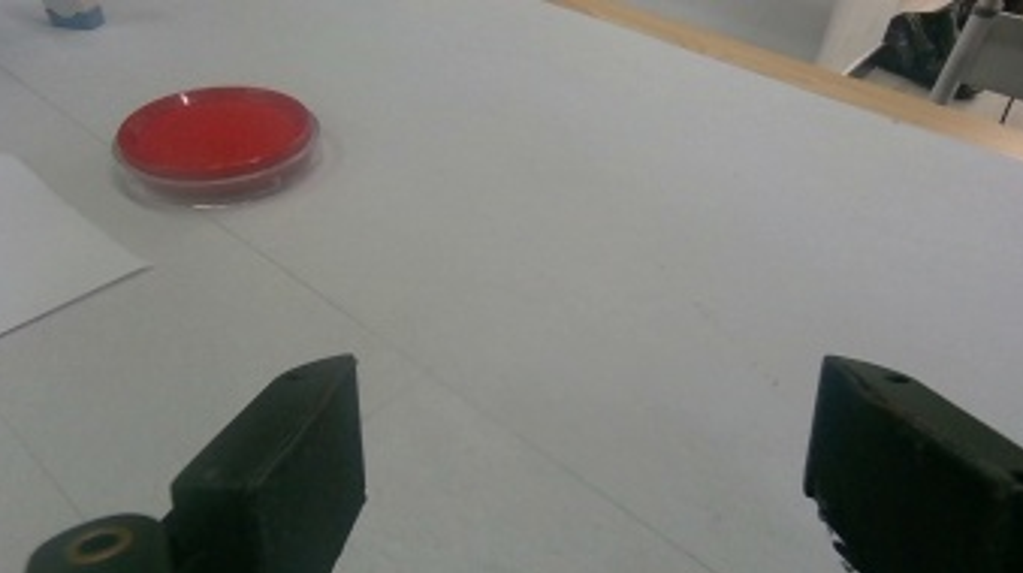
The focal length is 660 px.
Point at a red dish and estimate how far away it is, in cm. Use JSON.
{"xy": [209, 134], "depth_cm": 26.6}
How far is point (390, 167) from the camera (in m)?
0.279
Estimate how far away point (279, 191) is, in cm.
26.0
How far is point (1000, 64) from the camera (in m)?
1.382
